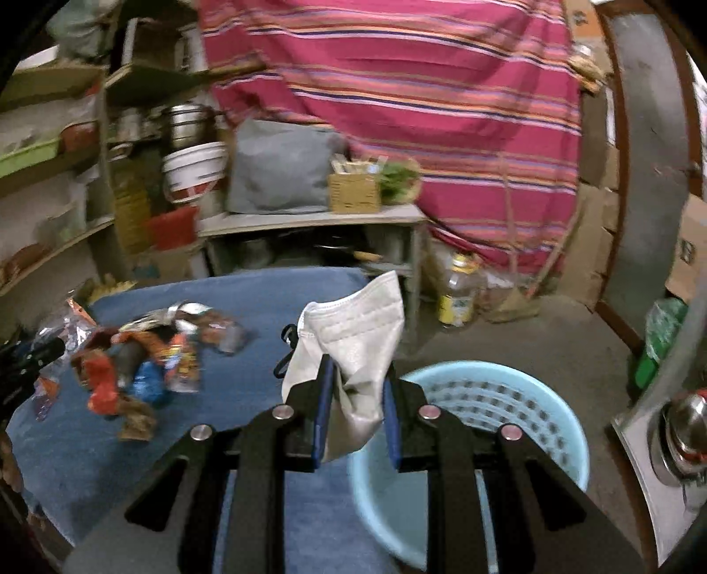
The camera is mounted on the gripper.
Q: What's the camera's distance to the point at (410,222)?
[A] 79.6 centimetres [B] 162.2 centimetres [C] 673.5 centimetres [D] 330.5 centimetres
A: [A] 79.6 centimetres
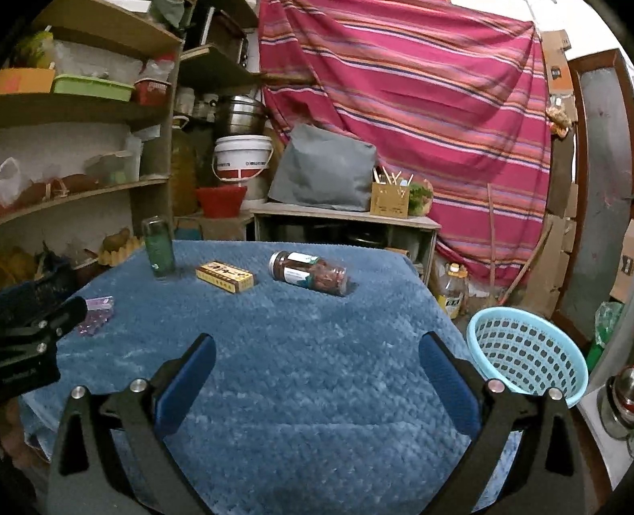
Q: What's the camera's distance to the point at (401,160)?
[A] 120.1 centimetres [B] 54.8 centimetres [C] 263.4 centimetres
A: [A] 120.1 centimetres
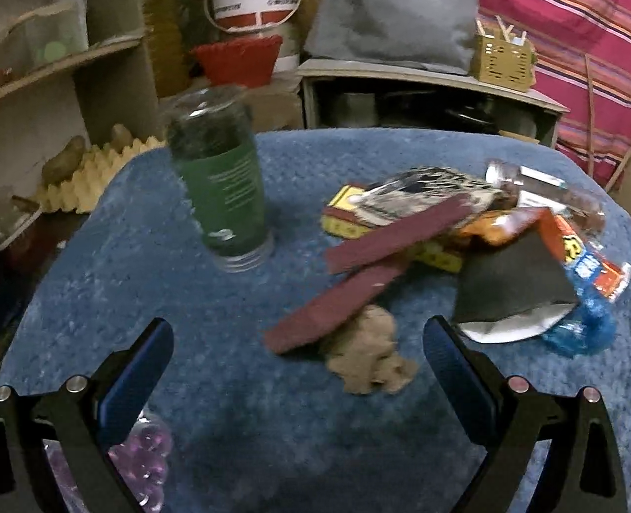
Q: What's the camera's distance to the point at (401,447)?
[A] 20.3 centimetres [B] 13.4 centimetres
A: [B] 13.4 centimetres
